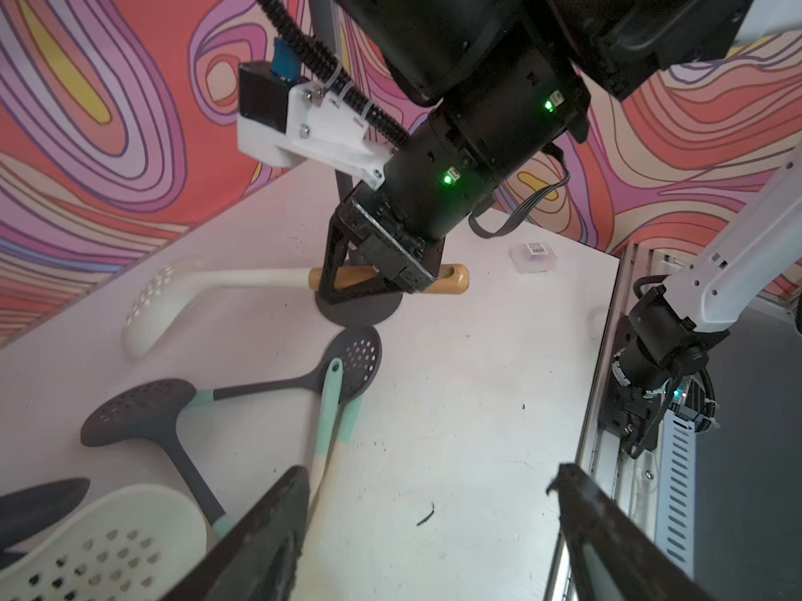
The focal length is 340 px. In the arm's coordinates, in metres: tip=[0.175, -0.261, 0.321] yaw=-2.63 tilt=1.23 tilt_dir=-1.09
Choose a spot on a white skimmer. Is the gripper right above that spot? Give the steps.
White skimmer: at (166, 307)
Spot straight below the gripper: (402, 592)
Offset right in the picture ≈ -0.220 m
Offset up in the picture ≈ 0.166 m
Picture right, in the arm's axes = (cos(yaw), sin(yaw)) = (cos(-2.63), sin(-2.63)) = (-0.872, -0.490)
Picture up, in the arm's axes = (-sin(yaw), cos(yaw)) = (0.490, -0.872)
Move = offset right × picture right + offset up × picture up = -0.220 × (-0.872, -0.490) + 0.166 × (0.490, -0.872) = (0.273, -0.037) m
Target = tip + move = (0.175, -0.261) + (0.273, -0.037) = (0.448, -0.298) m
Length of the move = √(0.273² + (-0.037)²) = 0.275 m
Lined up (within 0.02 m)? 0.275 ≥ 0.02, so no
